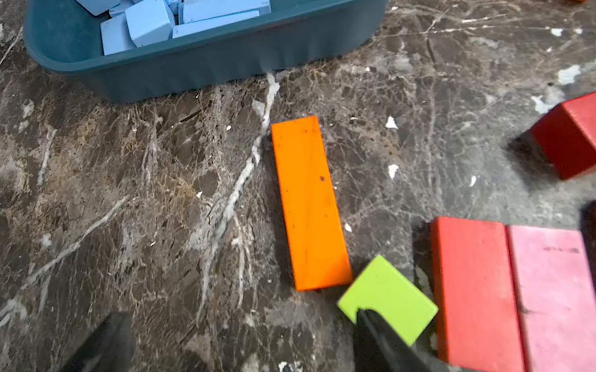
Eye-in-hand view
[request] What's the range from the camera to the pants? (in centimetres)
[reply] I can't find the pants in this picture.
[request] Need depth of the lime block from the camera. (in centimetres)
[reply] Roughly 16.8 centimeters.
